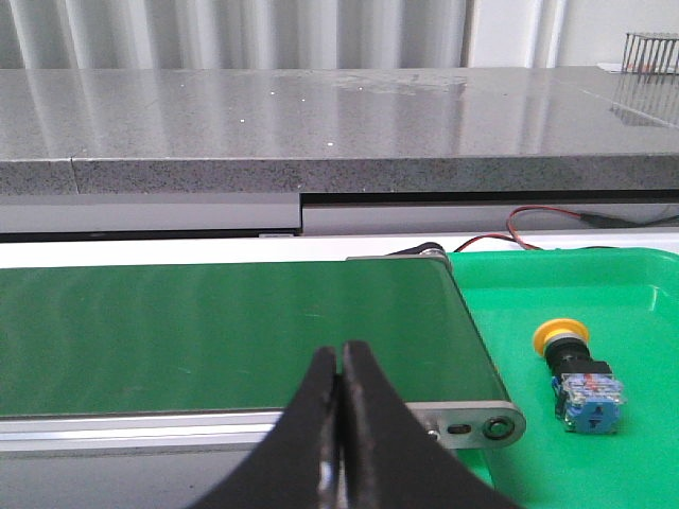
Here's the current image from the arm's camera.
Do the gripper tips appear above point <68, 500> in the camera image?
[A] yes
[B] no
A
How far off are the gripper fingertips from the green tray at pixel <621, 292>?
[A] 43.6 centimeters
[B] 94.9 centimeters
A
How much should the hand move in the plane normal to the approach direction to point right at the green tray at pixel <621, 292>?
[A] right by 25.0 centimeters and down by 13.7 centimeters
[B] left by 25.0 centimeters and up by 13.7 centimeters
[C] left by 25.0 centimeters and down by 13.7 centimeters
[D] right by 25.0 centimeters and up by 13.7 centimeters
A
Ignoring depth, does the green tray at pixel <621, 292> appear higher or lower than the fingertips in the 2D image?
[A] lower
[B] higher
B
